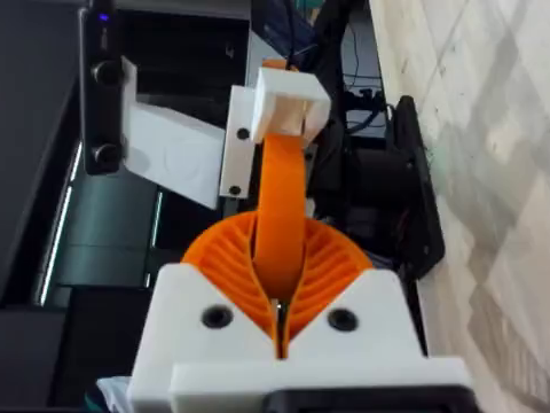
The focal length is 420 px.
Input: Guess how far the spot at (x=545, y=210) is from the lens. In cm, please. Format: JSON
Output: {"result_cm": 25.3}
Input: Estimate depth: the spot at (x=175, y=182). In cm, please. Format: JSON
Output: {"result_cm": 31.1}
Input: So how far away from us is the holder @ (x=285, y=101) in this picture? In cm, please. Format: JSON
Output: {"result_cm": 20.9}
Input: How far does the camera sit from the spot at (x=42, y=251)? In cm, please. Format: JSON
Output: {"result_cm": 255.3}
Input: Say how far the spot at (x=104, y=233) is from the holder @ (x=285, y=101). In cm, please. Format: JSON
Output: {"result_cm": 310.7}
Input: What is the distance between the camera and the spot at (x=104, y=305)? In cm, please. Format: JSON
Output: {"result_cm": 182.9}
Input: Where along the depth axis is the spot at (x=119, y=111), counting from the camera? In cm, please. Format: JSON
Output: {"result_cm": 31.1}
